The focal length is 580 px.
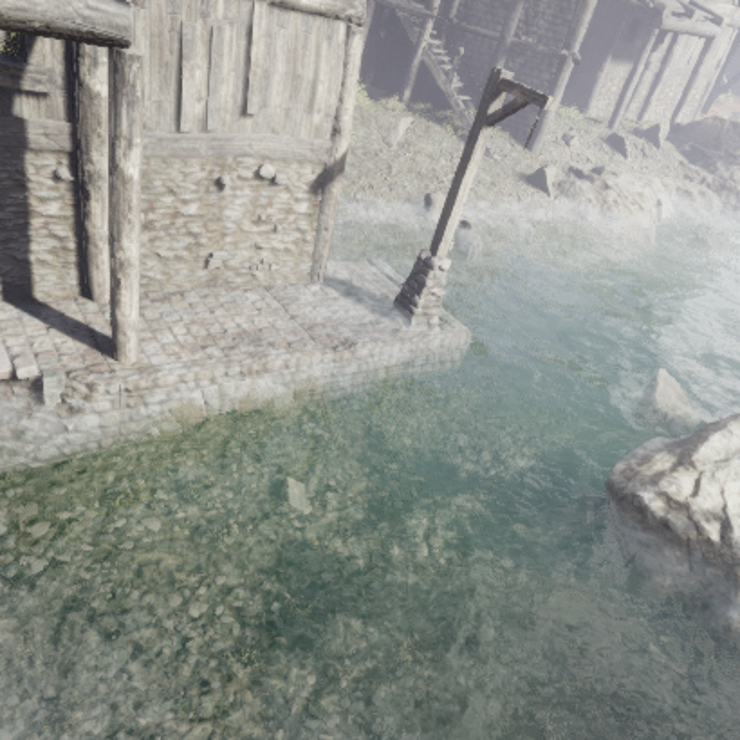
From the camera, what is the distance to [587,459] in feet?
40.1

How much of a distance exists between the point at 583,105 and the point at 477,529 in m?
28.5

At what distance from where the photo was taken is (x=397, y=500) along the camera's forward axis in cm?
996

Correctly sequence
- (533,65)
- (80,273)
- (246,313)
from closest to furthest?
1. (80,273)
2. (246,313)
3. (533,65)

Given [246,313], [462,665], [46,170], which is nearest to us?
[462,665]

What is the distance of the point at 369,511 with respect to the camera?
9.61 meters

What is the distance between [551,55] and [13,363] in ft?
74.0

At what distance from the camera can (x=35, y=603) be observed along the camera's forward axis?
6.96 m

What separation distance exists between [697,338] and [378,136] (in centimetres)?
1281

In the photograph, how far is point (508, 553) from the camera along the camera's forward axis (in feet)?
31.4

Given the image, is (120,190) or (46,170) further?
(46,170)

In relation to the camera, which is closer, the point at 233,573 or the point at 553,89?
the point at 233,573

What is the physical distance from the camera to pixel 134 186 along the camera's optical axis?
7.97 meters

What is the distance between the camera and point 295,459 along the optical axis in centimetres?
1014

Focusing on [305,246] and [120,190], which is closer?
[120,190]

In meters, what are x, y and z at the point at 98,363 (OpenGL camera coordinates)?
(-4.43, 0.07, -9.18)

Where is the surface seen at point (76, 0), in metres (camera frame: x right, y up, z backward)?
(-3.29, 4.08, -6.58)

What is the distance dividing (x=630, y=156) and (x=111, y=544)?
2837cm

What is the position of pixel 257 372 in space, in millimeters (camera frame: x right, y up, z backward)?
(-2064, -86, -10365)

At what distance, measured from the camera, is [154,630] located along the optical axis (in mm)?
7048

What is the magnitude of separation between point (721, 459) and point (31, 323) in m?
12.3

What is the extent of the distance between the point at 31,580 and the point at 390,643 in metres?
4.89

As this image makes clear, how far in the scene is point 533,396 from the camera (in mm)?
13583
